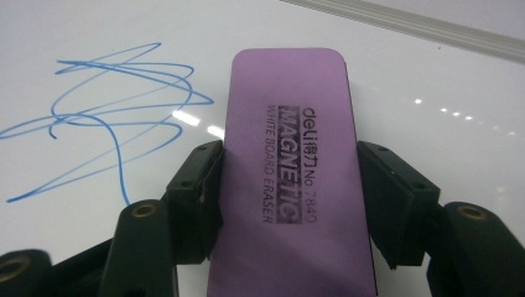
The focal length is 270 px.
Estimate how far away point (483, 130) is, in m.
0.13
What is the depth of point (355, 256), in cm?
7.6
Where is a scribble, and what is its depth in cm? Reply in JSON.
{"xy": [95, 116], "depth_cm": 14.7}
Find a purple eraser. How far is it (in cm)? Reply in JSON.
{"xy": [292, 249], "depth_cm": 7.8}
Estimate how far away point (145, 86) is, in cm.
15.4
